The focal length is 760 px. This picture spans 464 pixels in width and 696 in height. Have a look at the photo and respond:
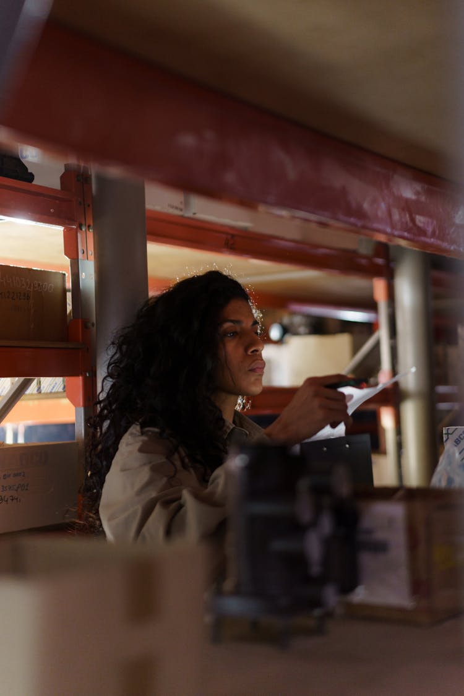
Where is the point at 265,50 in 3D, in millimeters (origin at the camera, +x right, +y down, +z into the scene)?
(35, -306, 784)

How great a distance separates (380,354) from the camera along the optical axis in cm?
495

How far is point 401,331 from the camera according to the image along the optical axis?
4.05 meters

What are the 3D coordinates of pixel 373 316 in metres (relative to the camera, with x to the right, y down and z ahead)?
(1.02, -0.23, 5.52)

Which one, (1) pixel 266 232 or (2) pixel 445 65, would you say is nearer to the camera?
(2) pixel 445 65

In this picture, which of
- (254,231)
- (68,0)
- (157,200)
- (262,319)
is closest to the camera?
(68,0)

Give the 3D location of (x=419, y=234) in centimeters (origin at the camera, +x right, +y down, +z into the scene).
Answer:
(22, -13, 88)

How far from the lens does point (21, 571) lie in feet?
1.95

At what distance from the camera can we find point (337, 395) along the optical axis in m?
0.73

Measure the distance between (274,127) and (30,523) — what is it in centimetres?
163

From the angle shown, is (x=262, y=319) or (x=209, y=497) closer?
(x=209, y=497)

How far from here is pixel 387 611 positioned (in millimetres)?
487

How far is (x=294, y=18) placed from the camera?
777 millimetres

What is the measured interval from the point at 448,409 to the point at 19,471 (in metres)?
1.83

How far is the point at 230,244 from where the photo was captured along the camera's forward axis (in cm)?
287

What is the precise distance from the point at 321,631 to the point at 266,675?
0.17ft

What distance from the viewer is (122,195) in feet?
5.25

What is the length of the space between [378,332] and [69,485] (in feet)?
8.13

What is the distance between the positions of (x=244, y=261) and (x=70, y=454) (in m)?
1.48

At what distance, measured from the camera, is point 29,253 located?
2891mm

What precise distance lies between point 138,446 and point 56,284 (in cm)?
137

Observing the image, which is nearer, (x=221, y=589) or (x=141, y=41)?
(x=221, y=589)

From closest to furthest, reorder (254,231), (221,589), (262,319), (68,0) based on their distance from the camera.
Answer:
1. (221,589)
2. (68,0)
3. (262,319)
4. (254,231)
